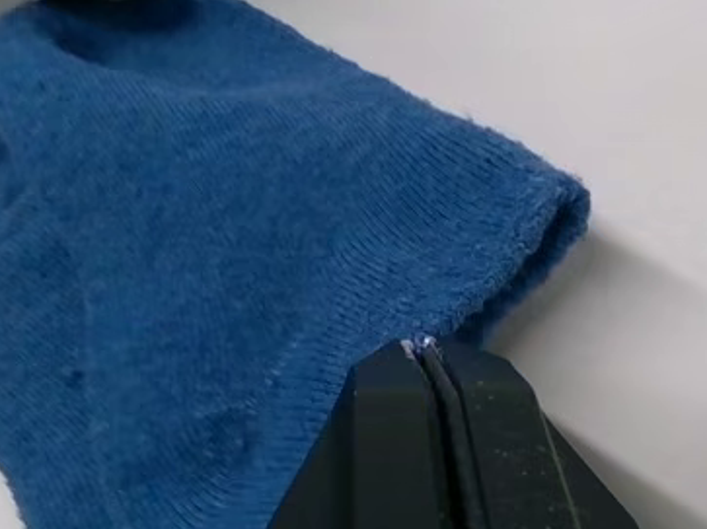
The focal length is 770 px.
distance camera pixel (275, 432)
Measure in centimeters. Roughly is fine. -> Around 11 centimeters
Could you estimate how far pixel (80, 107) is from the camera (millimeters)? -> Around 152 millimeters
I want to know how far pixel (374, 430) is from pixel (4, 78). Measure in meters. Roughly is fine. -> Around 0.14 meters
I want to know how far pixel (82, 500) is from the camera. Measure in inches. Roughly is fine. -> Around 5 inches
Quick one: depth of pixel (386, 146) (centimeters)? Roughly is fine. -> Around 12 centimeters
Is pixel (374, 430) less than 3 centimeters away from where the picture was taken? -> No
